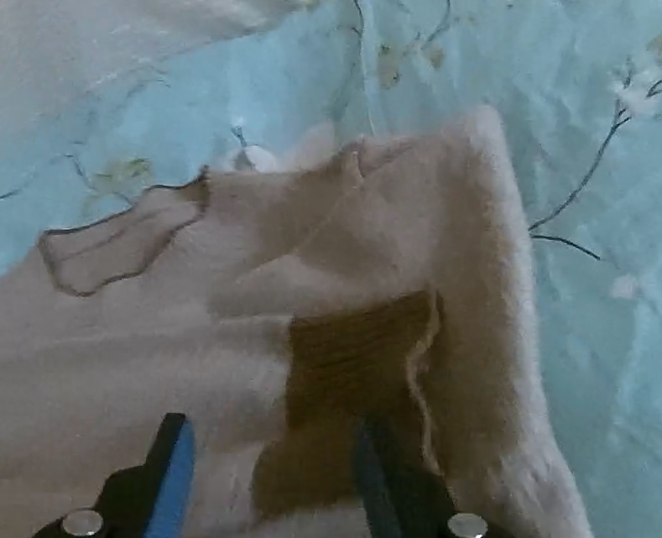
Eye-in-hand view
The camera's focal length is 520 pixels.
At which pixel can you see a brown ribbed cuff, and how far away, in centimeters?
(352, 362), 17.7 cm

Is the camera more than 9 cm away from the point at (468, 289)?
Yep

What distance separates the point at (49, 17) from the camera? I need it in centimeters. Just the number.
39.9

